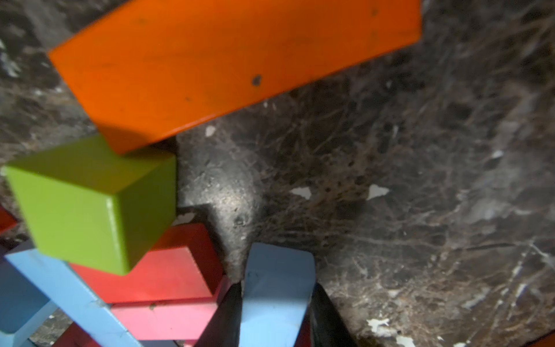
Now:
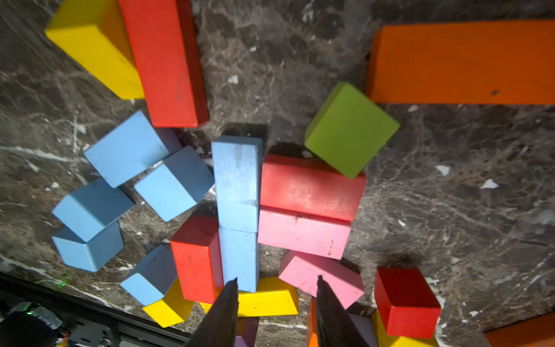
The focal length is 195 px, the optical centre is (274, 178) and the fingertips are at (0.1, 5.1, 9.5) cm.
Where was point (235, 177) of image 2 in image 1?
[56, 282]
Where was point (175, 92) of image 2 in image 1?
out of view
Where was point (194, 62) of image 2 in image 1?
out of view
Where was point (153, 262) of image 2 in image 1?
out of view
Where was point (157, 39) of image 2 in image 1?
out of view
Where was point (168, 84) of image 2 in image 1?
out of view
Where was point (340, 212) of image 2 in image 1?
[191, 291]
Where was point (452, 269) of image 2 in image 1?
[397, 304]
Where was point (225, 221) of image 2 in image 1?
[90, 327]
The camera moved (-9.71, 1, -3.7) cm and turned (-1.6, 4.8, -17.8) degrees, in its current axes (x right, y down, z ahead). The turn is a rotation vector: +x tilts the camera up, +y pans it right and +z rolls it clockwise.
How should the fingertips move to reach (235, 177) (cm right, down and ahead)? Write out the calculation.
Same point in image 1: (56, 282)
Lens distortion: small
Without the rotation = (56, 282) rotated by (1.6, -4.8, 17.8) degrees = (-6, 205)
Parallax in x = -6 − 235 = -241 px
Pixels from centre = -6 − 274 = -280 px
Depth = (focal length × move right − pixels from centre × move ahead) ÷ parallax = (195 × (-9.71) − (-280) × (-3.7)) ÷ (-241) = (-1893.45 − 1036) ÷ (-241) = -2929.45 ÷ (-241) = 12.2 cm
Right of the camera = (x − centre x) × depth ÷ focal length = (235 − 274) × 12.2 ÷ 195 = -2.4 cm
Down from the camera = (y − centre y) × depth ÷ focal length = (177 − 178) × 12.2 ÷ 195 = -0.1 cm
Offset = (right, down, depth) − fingertips = (-2.4, -0.1, 12.2) − (0.1, 5.1, 9.5) = (-2.5, -5.2, 2.7) cm
Between the fingers? no
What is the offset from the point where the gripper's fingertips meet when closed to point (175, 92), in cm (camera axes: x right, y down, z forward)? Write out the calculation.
Same point in image 1: out of view, so can't triangulate
Estimated depth ≈ 10.6 cm
Right of the camera ≈ -5.4 cm
Down from the camera ≈ -4.4 cm
Offset = (right, down, depth) − fingertips = (-5.4, -4.4, 10.6) − (0.1, 5.1, 9.5) = (-5.5, -9.5, 1.1) cm
Between the fingers? no
